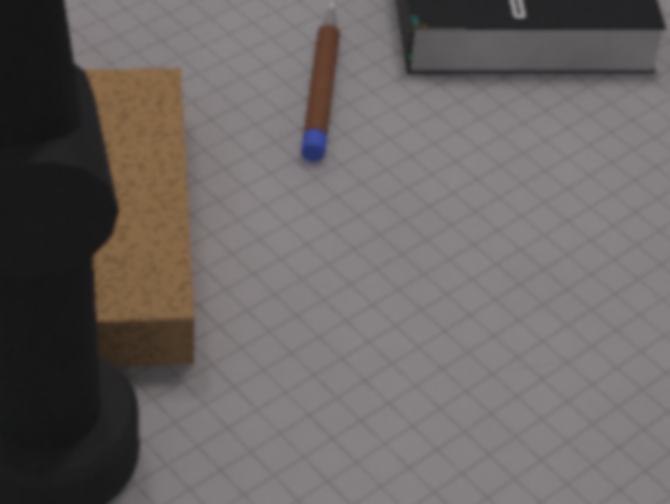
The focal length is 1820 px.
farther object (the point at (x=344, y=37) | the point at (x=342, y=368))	The point at (x=344, y=37).
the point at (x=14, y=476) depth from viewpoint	0.81 m.
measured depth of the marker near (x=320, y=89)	1.03 m.
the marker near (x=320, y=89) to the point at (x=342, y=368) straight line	0.19 m.
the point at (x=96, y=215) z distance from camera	0.70 m.
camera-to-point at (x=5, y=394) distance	0.80 m.
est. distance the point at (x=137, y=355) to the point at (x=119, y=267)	0.04 m.
